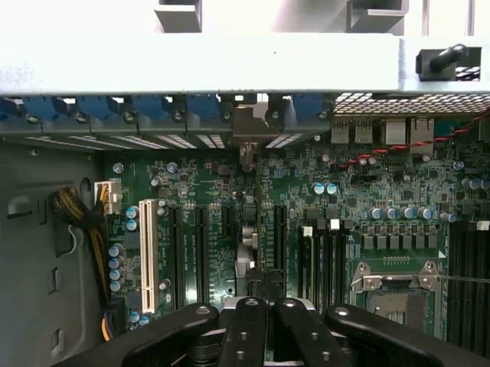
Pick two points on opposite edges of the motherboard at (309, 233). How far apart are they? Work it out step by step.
Actual size ≈ 28.0 cm
Edge pixels: (108, 227), (460, 238)
Apparent size = √((460 - 108)² + (238 - 227)²) = 352 px
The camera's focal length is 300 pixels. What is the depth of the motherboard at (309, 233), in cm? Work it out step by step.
Distance = focal length · actual size / apparent size = 300 · 28.0 / 352 = 23.9 cm
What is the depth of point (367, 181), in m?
0.23
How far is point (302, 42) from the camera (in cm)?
8.5
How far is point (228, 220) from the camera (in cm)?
23.2
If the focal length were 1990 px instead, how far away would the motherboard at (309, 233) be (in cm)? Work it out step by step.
Distance = focal length · actual size / apparent size = 1990 · 28.0 / 352 = 158.3 cm
